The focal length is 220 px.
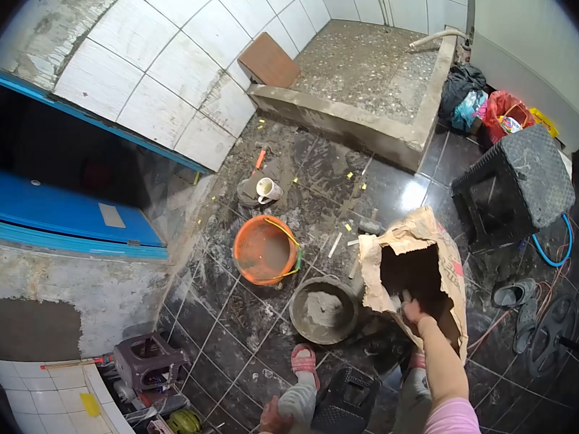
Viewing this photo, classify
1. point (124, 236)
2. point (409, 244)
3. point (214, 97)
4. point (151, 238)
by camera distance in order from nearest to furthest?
1. point (409, 244)
2. point (214, 97)
3. point (124, 236)
4. point (151, 238)

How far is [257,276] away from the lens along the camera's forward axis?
0.949 metres

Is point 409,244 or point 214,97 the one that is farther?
point 214,97

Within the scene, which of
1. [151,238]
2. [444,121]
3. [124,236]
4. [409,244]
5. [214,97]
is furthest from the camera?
[151,238]

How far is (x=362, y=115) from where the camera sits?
0.831 meters

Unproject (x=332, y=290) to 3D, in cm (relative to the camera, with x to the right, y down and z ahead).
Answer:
(17.4, 30.0, 86.7)

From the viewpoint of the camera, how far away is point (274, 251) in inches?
42.94

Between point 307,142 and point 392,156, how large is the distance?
45.3 centimetres

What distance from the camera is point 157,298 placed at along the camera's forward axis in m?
1.391

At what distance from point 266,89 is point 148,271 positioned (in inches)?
51.94

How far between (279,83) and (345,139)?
0.540 m

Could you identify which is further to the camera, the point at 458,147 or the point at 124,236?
the point at 124,236

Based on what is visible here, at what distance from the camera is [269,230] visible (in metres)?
1.049

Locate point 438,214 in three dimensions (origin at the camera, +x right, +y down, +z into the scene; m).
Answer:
(0.652, -0.013, 0.822)

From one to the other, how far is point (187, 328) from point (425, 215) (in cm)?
154.3

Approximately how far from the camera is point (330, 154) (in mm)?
1080

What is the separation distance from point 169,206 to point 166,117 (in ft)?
2.715

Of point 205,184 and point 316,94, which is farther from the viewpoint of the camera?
point 205,184

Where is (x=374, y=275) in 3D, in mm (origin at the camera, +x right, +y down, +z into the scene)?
(175, 121, 429)

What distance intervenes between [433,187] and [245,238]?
900 mm

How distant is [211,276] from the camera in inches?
49.66

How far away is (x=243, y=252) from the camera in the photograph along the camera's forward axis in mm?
1006

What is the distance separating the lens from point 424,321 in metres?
0.457
